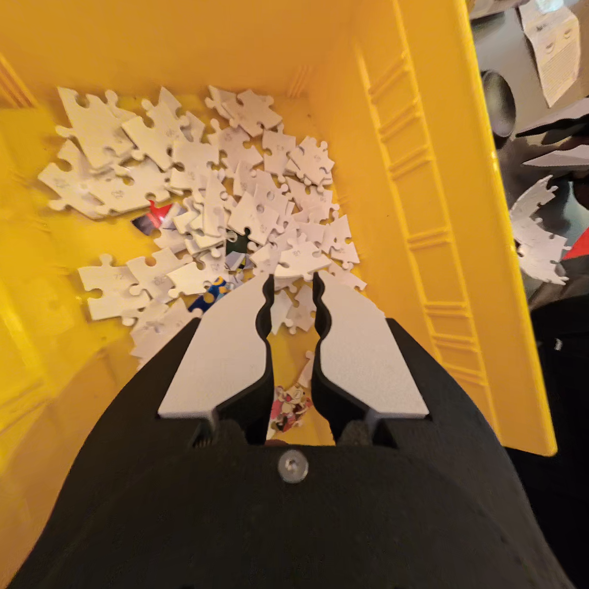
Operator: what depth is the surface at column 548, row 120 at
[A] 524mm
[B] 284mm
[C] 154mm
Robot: B
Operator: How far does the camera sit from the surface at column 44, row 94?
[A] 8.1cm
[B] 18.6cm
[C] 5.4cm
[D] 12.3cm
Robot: D
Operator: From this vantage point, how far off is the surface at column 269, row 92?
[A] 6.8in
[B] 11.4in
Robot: A
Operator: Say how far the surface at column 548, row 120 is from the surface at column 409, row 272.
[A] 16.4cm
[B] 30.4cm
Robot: B
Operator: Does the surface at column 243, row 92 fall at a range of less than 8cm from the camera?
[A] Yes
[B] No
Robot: B
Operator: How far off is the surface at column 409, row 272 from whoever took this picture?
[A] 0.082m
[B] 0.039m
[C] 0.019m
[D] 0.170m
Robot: D
